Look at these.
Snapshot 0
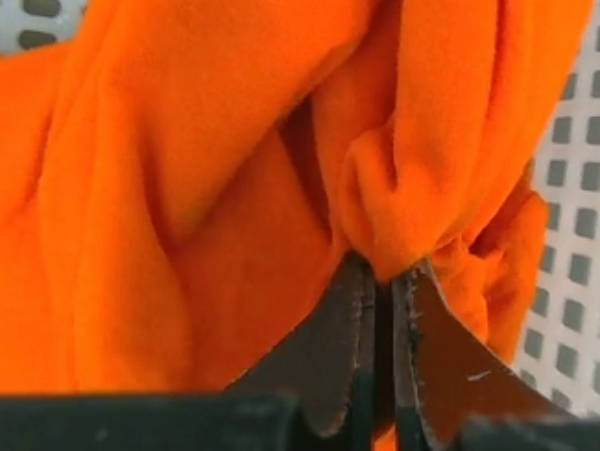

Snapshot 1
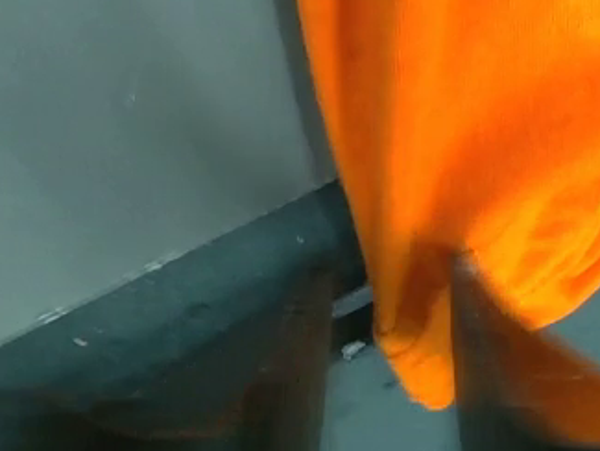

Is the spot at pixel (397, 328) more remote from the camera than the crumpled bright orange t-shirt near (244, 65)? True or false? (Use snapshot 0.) false
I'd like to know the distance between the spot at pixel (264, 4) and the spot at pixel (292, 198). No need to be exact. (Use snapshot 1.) Measured in 3D, the distance from the spot at pixel (264, 4) to the spot at pixel (292, 198) is 4 cm.
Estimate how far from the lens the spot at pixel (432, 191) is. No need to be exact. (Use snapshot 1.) Relative to the camera, the spot at pixel (432, 191) sits at a depth of 13 cm.
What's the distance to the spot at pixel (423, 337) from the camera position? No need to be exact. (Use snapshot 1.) From where the picture was taken, the spot at pixel (423, 337) is about 15 cm away.
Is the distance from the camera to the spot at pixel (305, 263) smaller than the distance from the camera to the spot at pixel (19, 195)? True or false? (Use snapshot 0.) true
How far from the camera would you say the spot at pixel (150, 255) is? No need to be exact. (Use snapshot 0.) The image puts the spot at pixel (150, 255) at a depth of 14 cm.
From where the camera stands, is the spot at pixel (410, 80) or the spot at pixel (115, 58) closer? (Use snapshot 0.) Of the two, the spot at pixel (410, 80) and the spot at pixel (115, 58), the one nearest the camera is the spot at pixel (410, 80).
